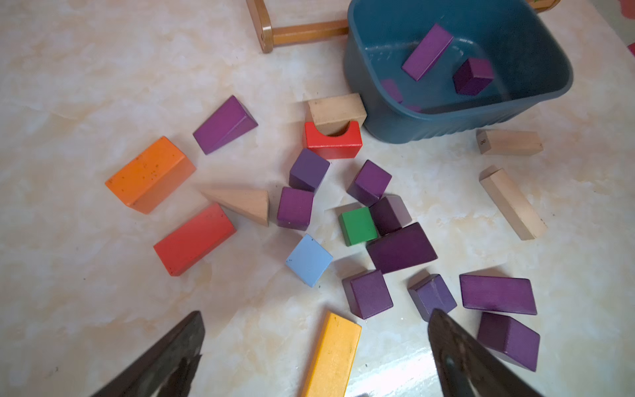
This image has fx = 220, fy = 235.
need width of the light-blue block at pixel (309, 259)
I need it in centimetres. 3.0cm
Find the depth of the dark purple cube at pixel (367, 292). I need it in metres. 0.184m
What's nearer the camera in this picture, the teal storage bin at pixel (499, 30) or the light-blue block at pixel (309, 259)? the light-blue block
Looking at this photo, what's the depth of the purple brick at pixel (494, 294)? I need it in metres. 0.214m
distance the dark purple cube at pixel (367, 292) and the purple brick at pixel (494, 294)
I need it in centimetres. 13.5cm
